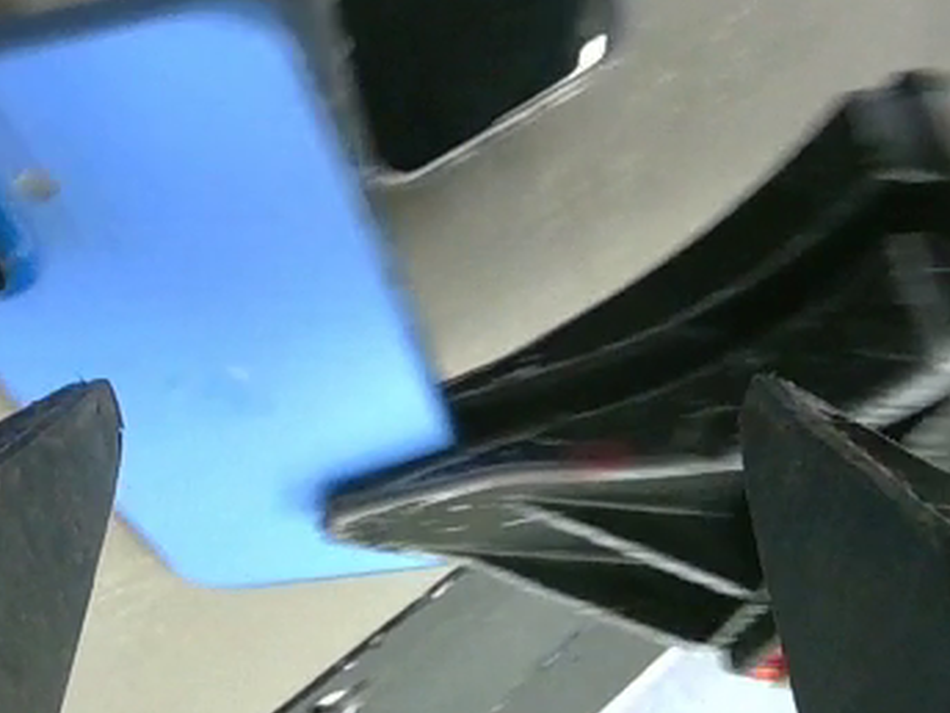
The blue phone seen at (111, 186) is located 5.2 centimeters from the end effector's fingertips.
